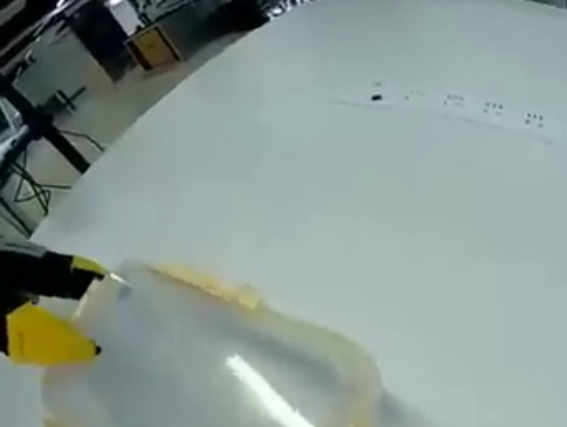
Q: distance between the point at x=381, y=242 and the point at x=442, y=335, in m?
roughly 0.077 metres
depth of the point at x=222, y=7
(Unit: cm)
roughly 441.0 centimetres
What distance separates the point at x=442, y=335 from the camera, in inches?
roughly 6.6 inches
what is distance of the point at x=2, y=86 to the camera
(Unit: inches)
roughly 22.4 inches
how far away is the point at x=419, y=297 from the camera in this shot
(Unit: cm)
roughly 18.9 centimetres
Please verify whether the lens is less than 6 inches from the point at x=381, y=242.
no
